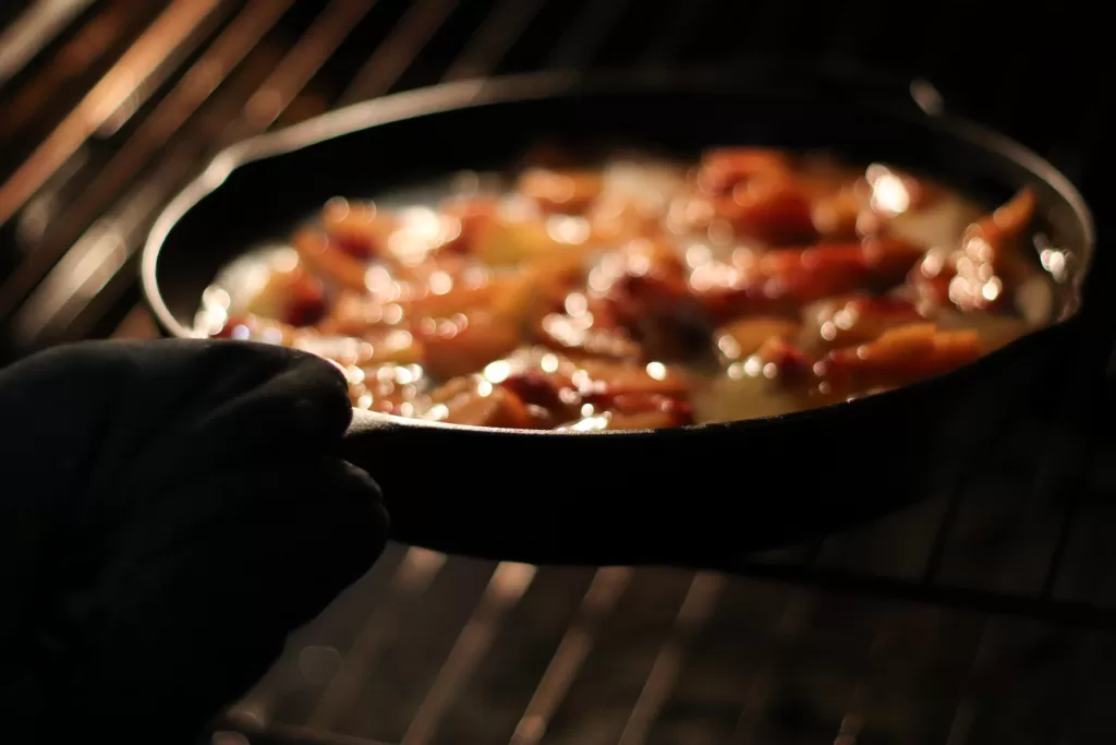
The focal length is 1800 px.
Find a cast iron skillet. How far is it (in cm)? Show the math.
Pixel: (632, 469)
Endpoints: (149, 248), (1040, 382)
Size in pixels = sqrt((1040 - 149)**2 + (382 - 248)**2) = 901 px
Actual size ~ 21.6 cm
Depth = focal length * actual size / size in pixels = 1800 * 21.6 / 901 = 43.2 cm
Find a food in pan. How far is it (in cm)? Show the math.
Pixel: (645, 288)
Endpoints: (203, 309), (1047, 275)
Size in pixels = sqrt((1047 - 203)**2 + (309 - 275)**2) = 845 px
Actual size ~ 24.4 cm
Depth = focal length * actual size / size in pixels = 1800 * 24.4 / 845 = 52.0 cm
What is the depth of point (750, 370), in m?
0.484
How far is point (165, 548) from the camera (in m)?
0.358
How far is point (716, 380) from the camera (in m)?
0.484
